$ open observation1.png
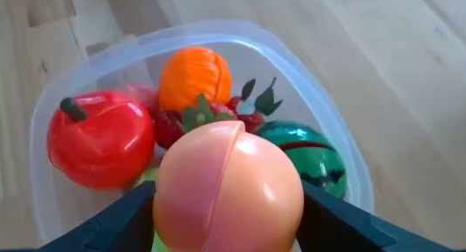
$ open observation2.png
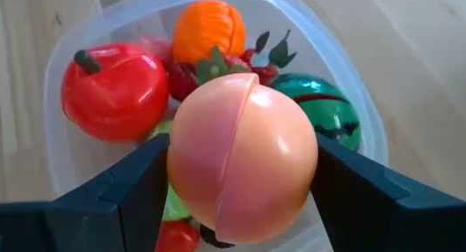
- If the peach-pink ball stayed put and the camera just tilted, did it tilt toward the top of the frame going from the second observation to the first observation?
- yes
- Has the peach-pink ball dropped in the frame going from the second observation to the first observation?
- yes
